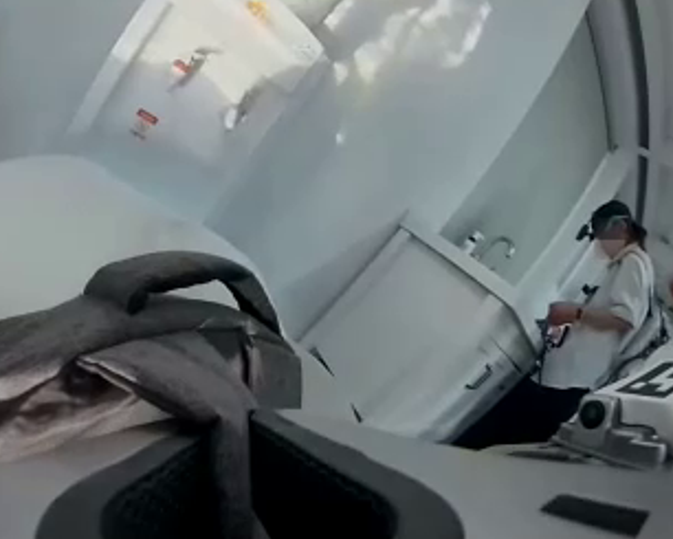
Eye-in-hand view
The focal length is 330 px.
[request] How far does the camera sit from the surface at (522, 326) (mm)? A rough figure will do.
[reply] 1084 mm
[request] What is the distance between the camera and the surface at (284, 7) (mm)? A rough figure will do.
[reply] 415 mm
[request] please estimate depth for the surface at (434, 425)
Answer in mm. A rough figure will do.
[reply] 1329 mm
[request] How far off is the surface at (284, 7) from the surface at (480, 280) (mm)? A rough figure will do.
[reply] 872 mm
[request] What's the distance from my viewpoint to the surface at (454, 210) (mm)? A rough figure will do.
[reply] 1391 mm
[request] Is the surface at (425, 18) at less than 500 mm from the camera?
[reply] no
